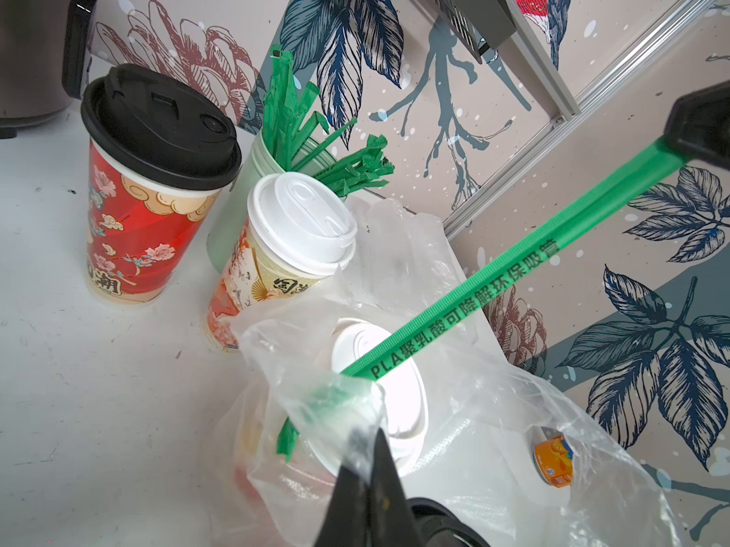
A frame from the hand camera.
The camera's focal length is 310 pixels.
<question>What's the approach-axis offset to the white lid seen at (303, 223) from the fingertips, in centimeters?</question>
<answer>14.1 cm</answer>
<question>How far do the fingertips need to slide left or right to match up with the white lid seen at (303, 223), in centimeters?</question>
<answer>Left by 4.2 cm</answer>
<question>The white lid seen at (303, 223) - up or down from the tool axis in the wrist image?</question>
<answer>Up</answer>
